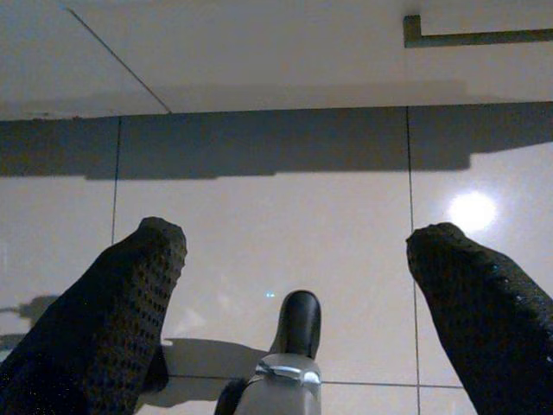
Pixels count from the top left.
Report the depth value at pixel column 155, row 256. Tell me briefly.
Depth: 3.2 in.
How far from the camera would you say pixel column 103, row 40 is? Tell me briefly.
Estimated at 15.5 in.
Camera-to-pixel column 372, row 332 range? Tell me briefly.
Depth: 23.2 in.
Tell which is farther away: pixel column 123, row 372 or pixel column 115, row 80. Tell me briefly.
Pixel column 115, row 80.
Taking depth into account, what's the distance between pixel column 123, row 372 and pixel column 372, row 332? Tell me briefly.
About 23.2 in, straight-line.
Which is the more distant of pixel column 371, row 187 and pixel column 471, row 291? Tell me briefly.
pixel column 371, row 187
